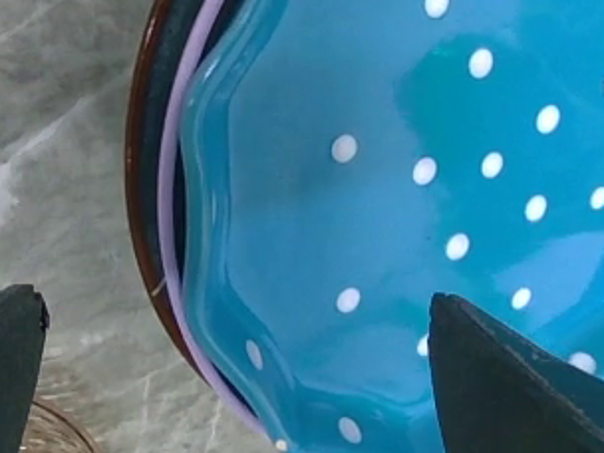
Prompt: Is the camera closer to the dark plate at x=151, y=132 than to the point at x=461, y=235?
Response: yes

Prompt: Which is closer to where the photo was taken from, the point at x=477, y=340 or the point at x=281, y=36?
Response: the point at x=477, y=340

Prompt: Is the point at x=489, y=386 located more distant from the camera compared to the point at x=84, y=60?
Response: no

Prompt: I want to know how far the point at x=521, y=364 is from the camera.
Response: 10.6 cm

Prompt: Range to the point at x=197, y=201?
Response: 17.5 cm

